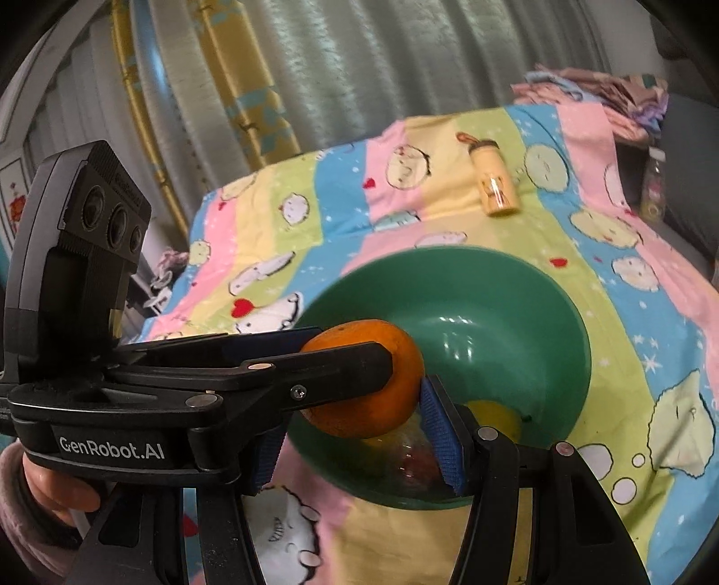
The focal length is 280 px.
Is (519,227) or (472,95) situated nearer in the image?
(519,227)

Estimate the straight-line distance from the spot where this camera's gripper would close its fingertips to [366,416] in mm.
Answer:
25

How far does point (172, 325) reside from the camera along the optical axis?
0.521 m

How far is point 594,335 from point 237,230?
2.527 feet

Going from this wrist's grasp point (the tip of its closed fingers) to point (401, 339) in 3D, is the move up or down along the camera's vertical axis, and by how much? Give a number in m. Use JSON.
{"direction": "up", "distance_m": 0.023}

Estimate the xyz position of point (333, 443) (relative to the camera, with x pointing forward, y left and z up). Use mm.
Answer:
(163, 15, -86)

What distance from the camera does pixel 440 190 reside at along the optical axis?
50.2 centimetres

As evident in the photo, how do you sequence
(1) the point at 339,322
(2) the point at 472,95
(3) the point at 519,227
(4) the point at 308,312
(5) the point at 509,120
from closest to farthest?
(4) the point at 308,312
(1) the point at 339,322
(3) the point at 519,227
(5) the point at 509,120
(2) the point at 472,95

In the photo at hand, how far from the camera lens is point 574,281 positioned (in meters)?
0.257

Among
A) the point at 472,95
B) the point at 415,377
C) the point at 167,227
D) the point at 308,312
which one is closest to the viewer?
the point at 415,377

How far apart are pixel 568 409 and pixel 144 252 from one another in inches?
60.19

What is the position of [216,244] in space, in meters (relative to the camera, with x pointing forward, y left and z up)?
(0.699, 0.398, 0.180)

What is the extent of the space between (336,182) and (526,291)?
1.632 feet

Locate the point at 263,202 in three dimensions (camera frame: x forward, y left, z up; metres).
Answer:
(0.641, 0.238, 0.268)

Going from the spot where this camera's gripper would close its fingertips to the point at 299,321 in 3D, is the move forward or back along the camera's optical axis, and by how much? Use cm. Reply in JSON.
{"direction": "forward", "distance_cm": 8.6}

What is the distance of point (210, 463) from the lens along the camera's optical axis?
0.046 metres

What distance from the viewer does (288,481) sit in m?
0.182

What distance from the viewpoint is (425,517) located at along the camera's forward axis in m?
0.139

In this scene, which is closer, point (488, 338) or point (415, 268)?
point (488, 338)

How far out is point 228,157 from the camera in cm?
97.8

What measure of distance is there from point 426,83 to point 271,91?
59.2cm

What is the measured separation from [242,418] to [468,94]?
1110mm

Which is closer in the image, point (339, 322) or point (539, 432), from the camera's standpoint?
point (539, 432)

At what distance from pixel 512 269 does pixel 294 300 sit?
0.300m

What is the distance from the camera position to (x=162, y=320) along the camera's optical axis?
0.545 m

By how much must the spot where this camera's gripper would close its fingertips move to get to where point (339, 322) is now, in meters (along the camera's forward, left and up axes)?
(0.116, 0.016, 0.023)

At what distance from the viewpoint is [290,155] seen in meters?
0.966
